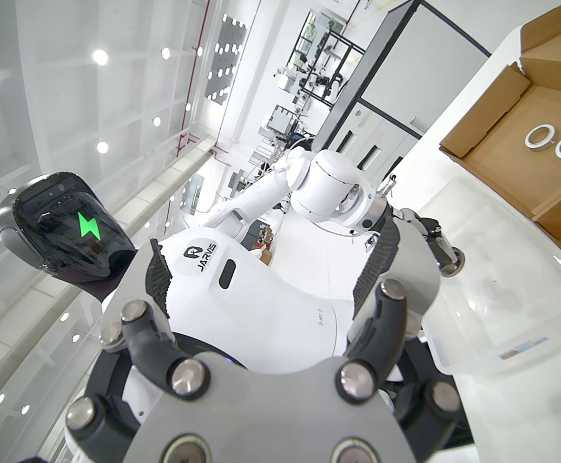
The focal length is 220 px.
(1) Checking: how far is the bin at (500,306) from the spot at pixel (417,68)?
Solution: Roughly 86 cm.
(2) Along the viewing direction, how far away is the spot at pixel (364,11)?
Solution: The camera is 380 cm from the spot at pixel (364,11).
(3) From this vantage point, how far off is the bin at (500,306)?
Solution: Approximately 34 cm.
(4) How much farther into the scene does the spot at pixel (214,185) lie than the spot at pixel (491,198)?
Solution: by 559 cm
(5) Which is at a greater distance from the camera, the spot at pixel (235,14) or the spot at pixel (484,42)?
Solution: The farther one is the spot at pixel (235,14).
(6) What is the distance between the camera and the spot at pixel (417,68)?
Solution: 78 cm or so.
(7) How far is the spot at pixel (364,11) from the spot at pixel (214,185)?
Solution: It comes to 494 cm.
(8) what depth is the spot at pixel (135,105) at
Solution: That's 411 cm.
